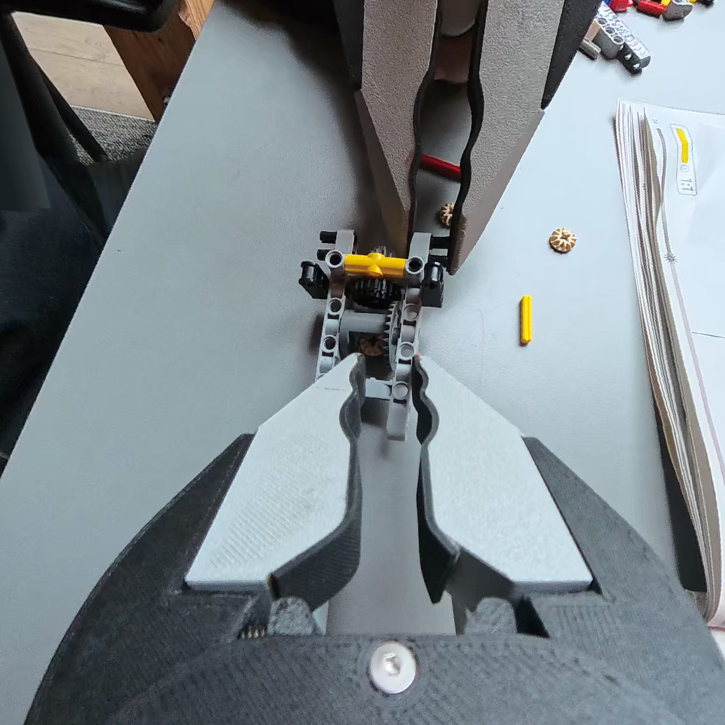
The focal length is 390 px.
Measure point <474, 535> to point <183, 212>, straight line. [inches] 8.0
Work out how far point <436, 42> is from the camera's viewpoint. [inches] 5.7
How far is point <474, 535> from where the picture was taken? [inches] 2.7
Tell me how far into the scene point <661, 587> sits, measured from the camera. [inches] 2.2
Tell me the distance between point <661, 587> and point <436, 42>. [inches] 6.8
